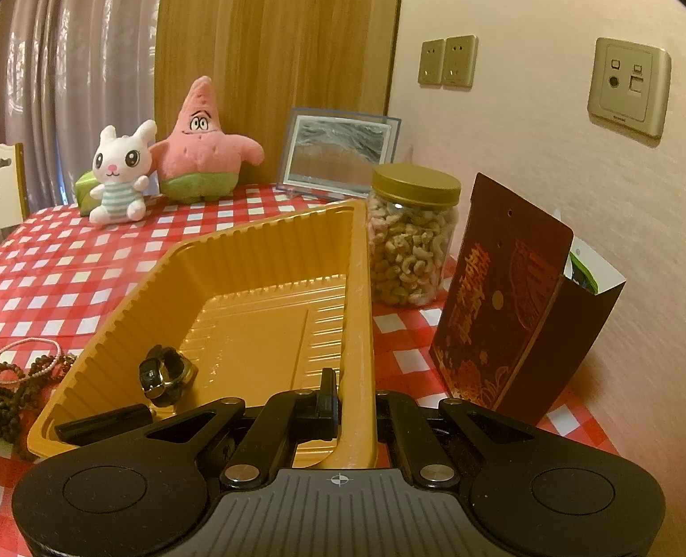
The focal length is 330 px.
The z-distance from the camera to the ribbed mustard-yellow plastic tray @ (269,274) is 310 millimetres.
The distance from the camera to the cashew jar @ (411,239) is 324 millimetres.
The vector from the dark red printed paper bag @ (509,310) to the pink plush starfish @ (202,146) has a length of 546 millimetres.
Compared with the dark red printed paper bag @ (509,310), the white plush rabbit @ (120,177) is farther from the lens by 275 millimetres.
